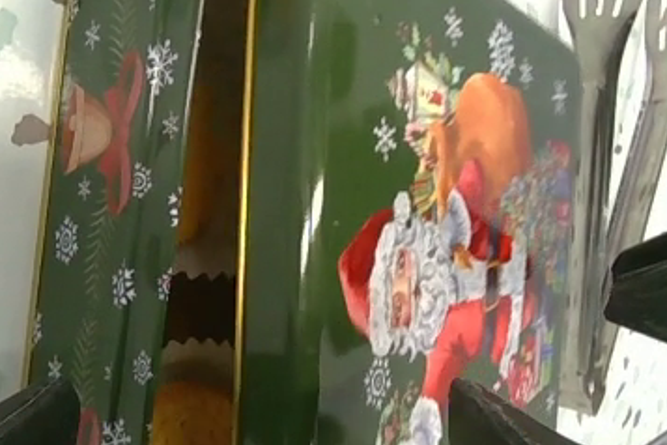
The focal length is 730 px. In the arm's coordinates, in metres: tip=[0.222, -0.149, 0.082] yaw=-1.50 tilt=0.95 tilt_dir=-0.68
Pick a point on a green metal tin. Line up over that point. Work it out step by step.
Green metal tin: at (92, 378)
Spot straight below the gripper: (259, 391)
Gap right in the picture ≈ -0.016 m
Gap up in the picture ≈ -0.004 m
Picture right, in the arm's axes = (cos(yaw), sin(yaw)) = (cos(-1.50), sin(-1.50)) = (0.071, -0.997)
Picture up, in the arm's axes = (-sin(yaw), cos(yaw)) = (0.997, 0.071)
Move = gap right · picture right + gap up · picture up = -0.016 · (0.071, -0.997) + (-0.004) · (0.997, 0.071) = (-0.005, 0.016) m
Goal = tip + move = (0.222, -0.149) + (-0.005, 0.016) = (0.217, -0.133) m
Distance to move = √((-0.005)² + 0.016²) = 0.017 m
Already lined up (within 0.02 m)? 0.017 < 0.02, so yes
